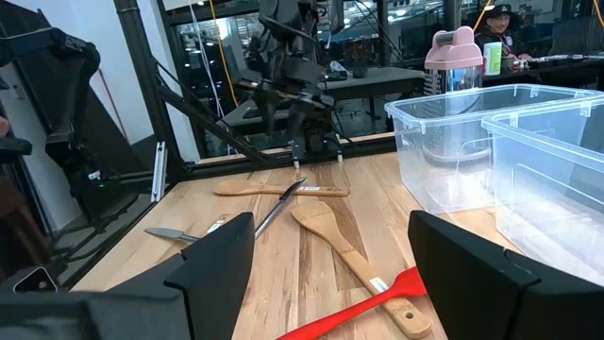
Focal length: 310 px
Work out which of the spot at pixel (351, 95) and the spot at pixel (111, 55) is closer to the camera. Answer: spot at pixel (351, 95)
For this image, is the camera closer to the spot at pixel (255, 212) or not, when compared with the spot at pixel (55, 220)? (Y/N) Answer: Y.
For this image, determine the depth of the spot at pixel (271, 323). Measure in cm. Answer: 31.9
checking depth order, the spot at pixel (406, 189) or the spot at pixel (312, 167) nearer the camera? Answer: spot at pixel (406, 189)
